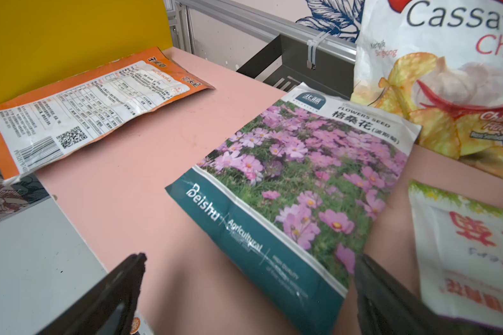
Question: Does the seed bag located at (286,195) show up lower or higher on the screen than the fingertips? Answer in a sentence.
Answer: The seed bag located at (286,195) is higher in the picture.

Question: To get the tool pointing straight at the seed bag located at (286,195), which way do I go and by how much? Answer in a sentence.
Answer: Jog 23 millimetres right and 4 millimetres up.

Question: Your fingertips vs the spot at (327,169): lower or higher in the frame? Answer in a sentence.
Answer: The fingertips are lower in the frame.

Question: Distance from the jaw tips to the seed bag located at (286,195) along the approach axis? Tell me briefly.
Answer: 39 millimetres or so.

